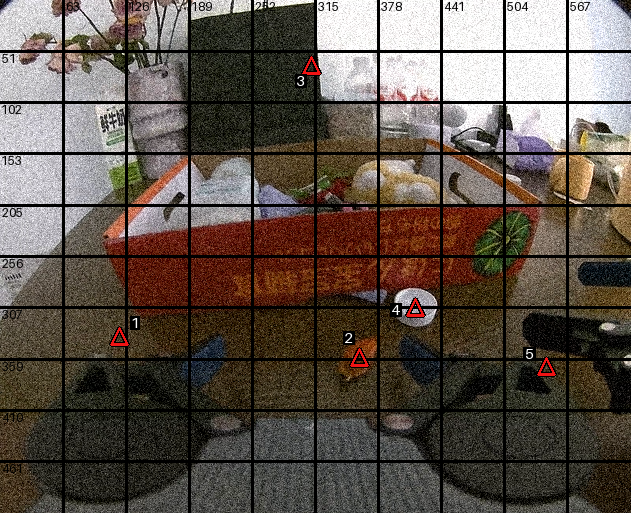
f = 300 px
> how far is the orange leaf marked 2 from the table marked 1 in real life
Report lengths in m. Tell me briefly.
Around 0.182 meters.
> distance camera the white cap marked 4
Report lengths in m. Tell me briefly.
Approximately 0.190 meters.
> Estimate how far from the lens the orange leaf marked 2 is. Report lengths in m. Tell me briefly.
The orange leaf marked 2 sits about 0.155 meters away.
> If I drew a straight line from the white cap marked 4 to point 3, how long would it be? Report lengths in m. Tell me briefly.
roughly 0.502 meters
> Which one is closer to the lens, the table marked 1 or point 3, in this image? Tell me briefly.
The table marked 1, I think.
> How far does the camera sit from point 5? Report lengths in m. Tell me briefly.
Roughly 0.142 meters.
